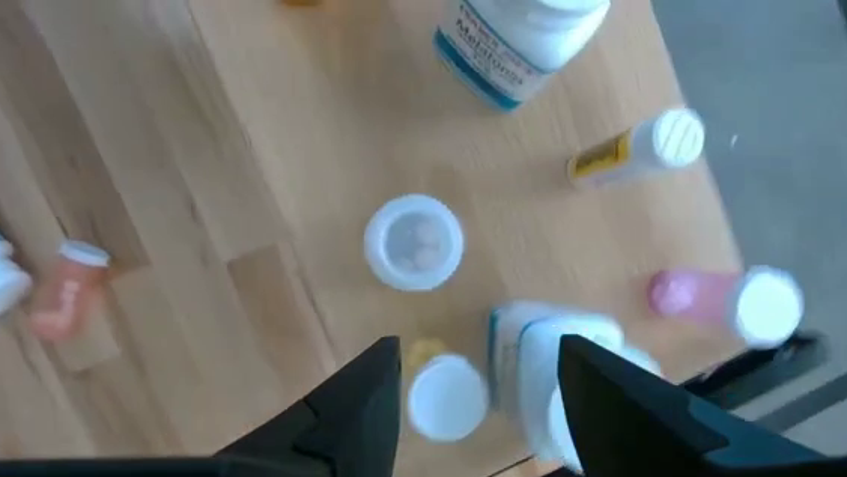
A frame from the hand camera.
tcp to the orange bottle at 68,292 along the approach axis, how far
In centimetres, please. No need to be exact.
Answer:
approx. 21 cm
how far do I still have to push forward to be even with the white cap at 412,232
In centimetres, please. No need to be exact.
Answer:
approx. 6 cm
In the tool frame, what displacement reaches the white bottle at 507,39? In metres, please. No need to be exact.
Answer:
right by 0.01 m; up by 0.07 m; forward by 0.09 m
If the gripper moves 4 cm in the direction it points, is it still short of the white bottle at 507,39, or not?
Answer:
yes
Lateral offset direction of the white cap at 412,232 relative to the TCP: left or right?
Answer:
left
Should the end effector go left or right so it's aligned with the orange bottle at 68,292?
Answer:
left
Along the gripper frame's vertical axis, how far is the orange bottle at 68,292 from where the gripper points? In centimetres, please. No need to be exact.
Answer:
down by 7 cm
